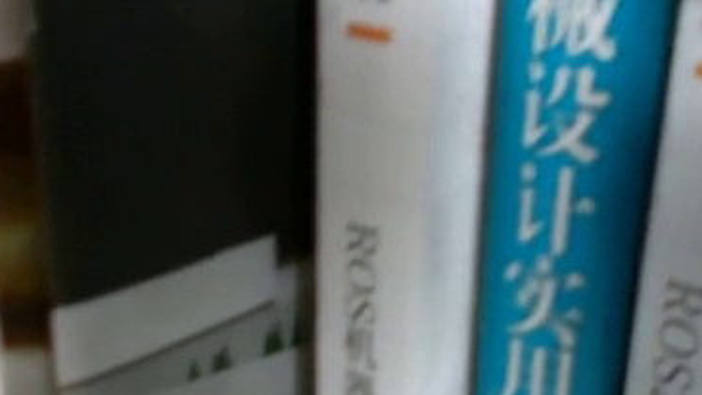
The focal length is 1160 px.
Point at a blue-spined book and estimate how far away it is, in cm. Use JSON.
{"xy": [584, 23], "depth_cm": 12.3}
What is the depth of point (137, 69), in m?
0.128
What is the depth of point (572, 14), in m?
0.123
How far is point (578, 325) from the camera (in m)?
0.140
